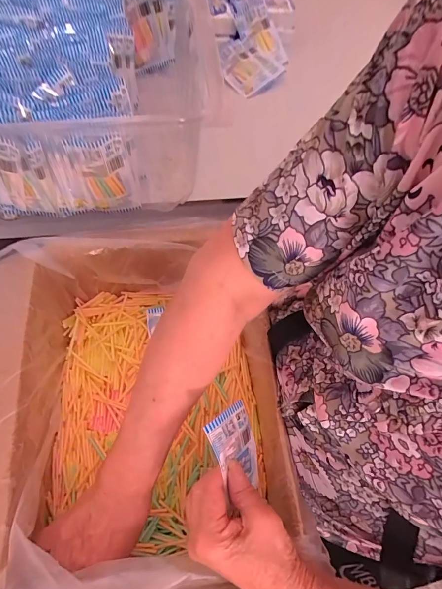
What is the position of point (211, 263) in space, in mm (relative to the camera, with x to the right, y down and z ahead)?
(-9, -21, 271)

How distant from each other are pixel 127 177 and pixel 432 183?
0.335m

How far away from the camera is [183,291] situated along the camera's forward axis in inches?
10.68

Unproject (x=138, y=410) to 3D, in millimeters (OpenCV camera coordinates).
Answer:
(-77, 109, 274)

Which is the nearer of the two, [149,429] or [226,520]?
[226,520]

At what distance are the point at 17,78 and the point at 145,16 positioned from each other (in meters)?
0.281

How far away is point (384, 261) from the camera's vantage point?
0.632ft

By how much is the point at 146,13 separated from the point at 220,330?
59.8 cm

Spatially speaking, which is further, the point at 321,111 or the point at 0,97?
the point at 321,111

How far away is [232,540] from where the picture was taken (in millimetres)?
207

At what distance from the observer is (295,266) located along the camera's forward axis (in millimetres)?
242

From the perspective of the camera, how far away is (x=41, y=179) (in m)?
0.398

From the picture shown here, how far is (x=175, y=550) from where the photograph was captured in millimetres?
318

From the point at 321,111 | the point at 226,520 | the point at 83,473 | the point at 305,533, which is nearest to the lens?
the point at 226,520

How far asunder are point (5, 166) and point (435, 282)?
0.426 meters

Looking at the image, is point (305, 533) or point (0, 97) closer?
point (305, 533)

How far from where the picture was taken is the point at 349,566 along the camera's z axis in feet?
1.020

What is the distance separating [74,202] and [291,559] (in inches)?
18.05

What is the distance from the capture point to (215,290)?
26.1 centimetres

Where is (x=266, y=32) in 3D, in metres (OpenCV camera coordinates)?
(0.076, -0.448, 0.692)

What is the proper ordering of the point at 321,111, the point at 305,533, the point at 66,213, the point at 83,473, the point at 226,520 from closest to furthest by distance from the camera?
the point at 226,520
the point at 305,533
the point at 83,473
the point at 66,213
the point at 321,111

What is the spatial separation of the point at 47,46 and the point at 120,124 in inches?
9.80

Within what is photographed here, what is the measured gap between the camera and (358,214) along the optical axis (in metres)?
0.216
